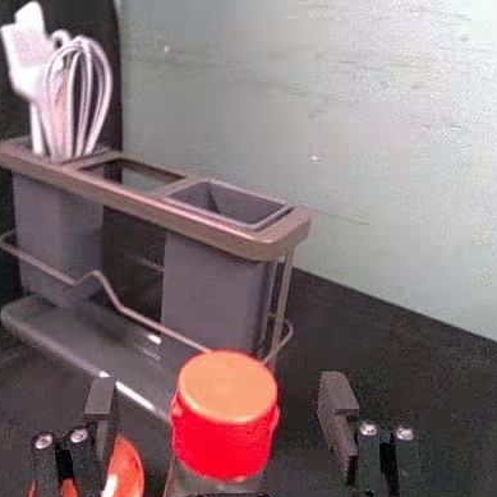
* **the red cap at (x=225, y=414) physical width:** 0.03 metres
